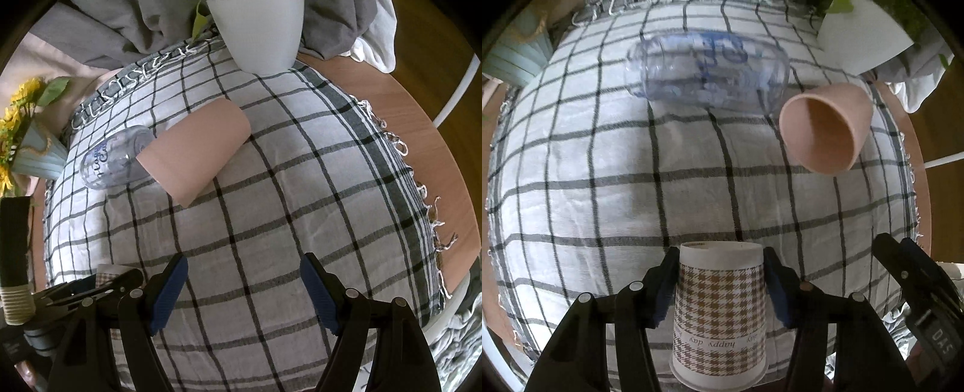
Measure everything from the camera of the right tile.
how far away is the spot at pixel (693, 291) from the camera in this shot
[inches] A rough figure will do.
Close to 3 in.
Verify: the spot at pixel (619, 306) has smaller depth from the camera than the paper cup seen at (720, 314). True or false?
true
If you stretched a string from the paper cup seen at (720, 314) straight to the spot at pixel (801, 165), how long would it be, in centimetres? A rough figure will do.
I get 15 cm.
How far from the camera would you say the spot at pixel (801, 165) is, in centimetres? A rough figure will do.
I'd estimate 16 cm.
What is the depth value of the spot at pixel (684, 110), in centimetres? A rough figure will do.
Around 15 cm.
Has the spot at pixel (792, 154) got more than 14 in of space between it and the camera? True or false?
false
